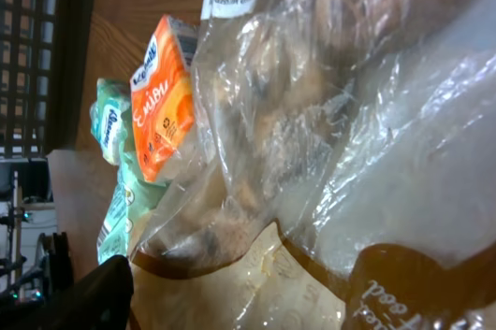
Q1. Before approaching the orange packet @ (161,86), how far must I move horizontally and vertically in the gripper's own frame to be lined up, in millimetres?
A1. 32 left / 44 up

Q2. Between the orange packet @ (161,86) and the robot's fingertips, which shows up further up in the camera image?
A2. the orange packet @ (161,86)

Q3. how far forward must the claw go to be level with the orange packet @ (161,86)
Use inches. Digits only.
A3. 2.8

